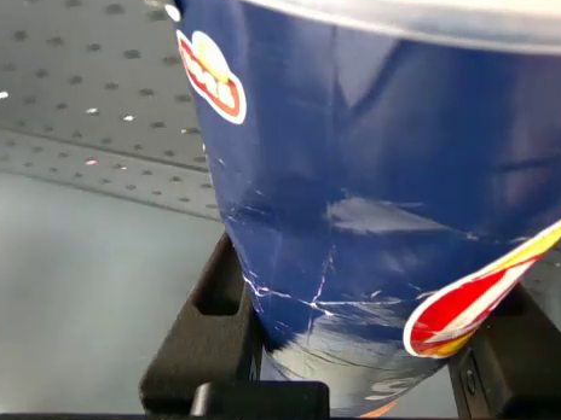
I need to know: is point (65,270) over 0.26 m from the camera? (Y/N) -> Y.
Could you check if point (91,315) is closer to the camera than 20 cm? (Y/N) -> N.
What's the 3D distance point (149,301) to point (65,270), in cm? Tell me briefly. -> Between point (149,301) and point (65,270), the distance is 8.0 cm.
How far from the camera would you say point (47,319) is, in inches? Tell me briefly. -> Point (47,319) lies at roughly 12.0 in from the camera.
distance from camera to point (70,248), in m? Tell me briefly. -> The z-distance from the camera to point (70,248) is 0.342 m.
